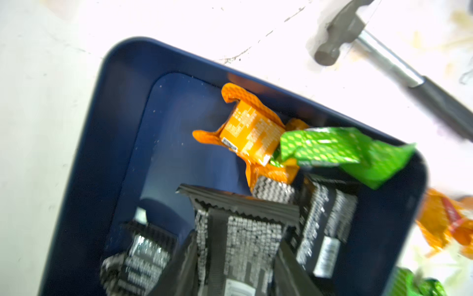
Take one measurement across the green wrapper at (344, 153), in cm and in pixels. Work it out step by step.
Actual span ≈ 7.1 cm
Edge pixels: (280, 138), (403, 167)
Span in the image = √((403 − 280)² + (167 − 138)²) = 126 px
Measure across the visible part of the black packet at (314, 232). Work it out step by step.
Actual span ≈ 4.2 cm
Edge pixels: (295, 228), (347, 240)
Span in the image = √((347 − 295)² + (240 − 228)²) = 53 px
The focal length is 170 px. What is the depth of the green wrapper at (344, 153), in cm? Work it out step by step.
Distance = focal length × actual span ÷ span in the image = 170 × 7.1 ÷ 126 = 9.6 cm
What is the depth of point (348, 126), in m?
0.101
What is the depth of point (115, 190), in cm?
13.2
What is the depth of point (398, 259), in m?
0.095
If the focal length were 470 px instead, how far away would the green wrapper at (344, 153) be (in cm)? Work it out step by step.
Distance = focal length × actual span ÷ span in the image = 470 × 7.1 ÷ 126 = 26.5 cm
